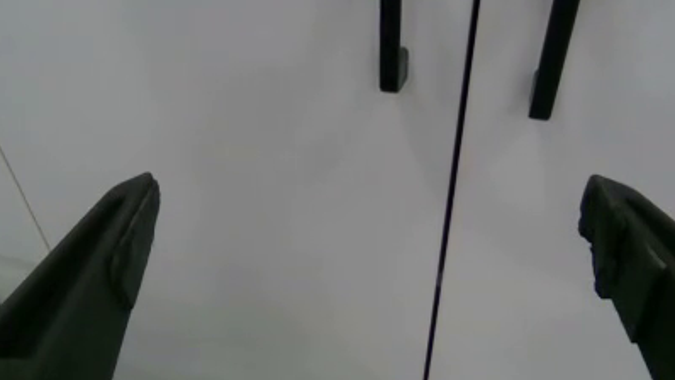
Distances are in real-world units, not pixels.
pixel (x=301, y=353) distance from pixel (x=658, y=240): 46.7 centimetres
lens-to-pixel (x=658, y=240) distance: 10.2 centimetres
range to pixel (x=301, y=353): 53.4 centimetres
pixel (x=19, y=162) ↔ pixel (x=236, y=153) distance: 22.7 centimetres
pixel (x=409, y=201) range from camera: 37.6 centimetres
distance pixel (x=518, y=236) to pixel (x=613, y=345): 12.1 centimetres
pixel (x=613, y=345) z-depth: 40.0 centimetres
